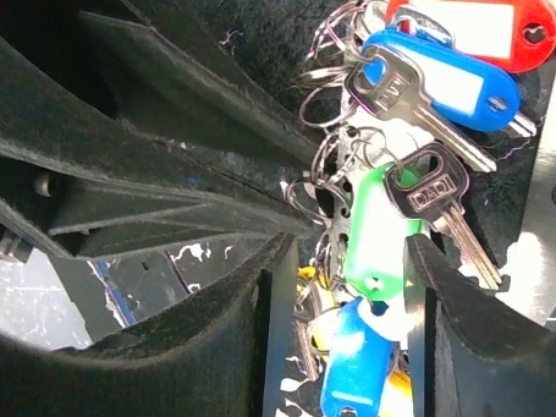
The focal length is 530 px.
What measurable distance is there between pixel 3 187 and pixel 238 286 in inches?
3.03

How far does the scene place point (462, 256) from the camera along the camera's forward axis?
170mm

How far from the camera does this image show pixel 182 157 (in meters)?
0.16

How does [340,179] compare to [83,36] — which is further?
[340,179]

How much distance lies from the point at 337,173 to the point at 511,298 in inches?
2.81

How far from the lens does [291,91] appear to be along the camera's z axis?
20.1 centimetres

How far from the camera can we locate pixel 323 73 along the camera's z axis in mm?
186

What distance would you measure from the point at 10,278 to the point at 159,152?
348 millimetres

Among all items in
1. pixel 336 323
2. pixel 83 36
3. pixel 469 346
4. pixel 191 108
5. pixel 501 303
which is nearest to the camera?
pixel 469 346

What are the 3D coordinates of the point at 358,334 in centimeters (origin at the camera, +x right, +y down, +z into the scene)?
(2.9, 4.5, 19.0)

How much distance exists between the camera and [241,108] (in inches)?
6.56

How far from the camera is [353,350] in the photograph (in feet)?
0.62

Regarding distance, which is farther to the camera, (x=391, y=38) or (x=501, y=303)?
(x=391, y=38)

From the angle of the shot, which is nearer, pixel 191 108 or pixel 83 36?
pixel 83 36

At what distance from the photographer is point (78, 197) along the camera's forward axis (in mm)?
171

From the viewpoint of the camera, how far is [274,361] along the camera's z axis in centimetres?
12.0

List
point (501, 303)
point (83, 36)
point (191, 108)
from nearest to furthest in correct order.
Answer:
point (501, 303)
point (83, 36)
point (191, 108)

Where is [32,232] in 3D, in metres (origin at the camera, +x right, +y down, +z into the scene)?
(-0.070, 0.007, 0.168)

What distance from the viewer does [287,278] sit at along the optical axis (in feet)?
0.45

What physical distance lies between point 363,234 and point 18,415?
0.449 feet

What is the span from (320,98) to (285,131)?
2.5 cm

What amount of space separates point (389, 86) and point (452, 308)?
0.09 m

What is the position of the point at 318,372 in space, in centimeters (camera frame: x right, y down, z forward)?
(1.9, 7.3, 23.9)
